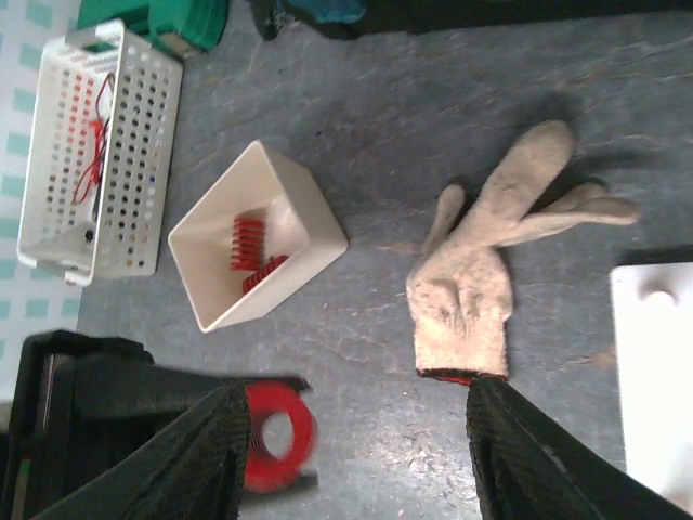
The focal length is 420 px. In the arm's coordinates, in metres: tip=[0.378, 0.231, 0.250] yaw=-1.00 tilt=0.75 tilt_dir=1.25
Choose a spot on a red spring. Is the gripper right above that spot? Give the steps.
Red spring: at (249, 230)
Spot straight below the gripper: (521, 331)
Offset right in the picture ~ -0.247 m
Offset up in the picture ~ 0.091 m
Picture right, in the arm's axes = (cos(yaw), sin(yaw)) = (cos(-1.00), sin(-1.00)) = (0.540, -0.841)
Picture up, in the arm's axes = (-sin(yaw), cos(yaw)) = (0.841, 0.540)
Move = offset right * picture right + offset up * picture up = -0.247 * (0.540, -0.841) + 0.091 * (0.841, 0.540) = (-0.057, 0.257) m
Goal = tip + move = (0.378, 0.231) + (-0.057, 0.257) = (0.321, 0.488) m
Distance to move = sqrt((-0.057)**2 + 0.257**2) = 0.263 m
Lined up (within 0.02 m)? 0.263 >= 0.02, so no
